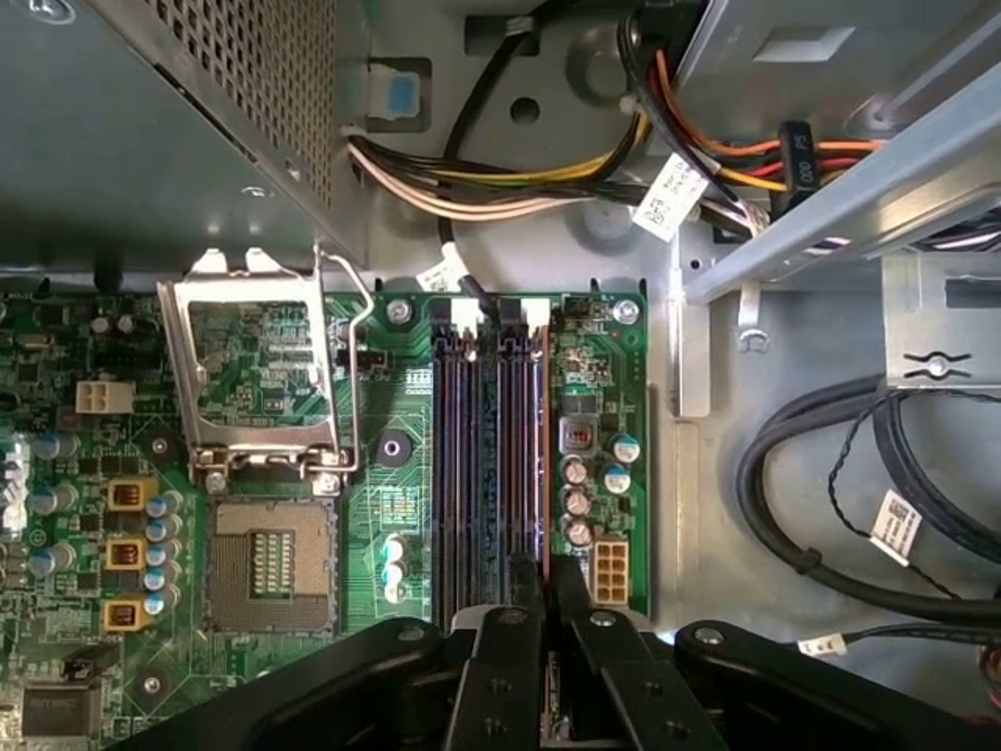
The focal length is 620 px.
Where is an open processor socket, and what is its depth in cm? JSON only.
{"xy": [274, 554], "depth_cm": 19.4}
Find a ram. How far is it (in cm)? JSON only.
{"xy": [538, 542], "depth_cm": 18.2}
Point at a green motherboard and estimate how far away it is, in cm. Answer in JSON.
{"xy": [407, 471], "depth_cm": 19.6}
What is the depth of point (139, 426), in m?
0.197
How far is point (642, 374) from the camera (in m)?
0.197
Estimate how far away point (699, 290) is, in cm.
18.4
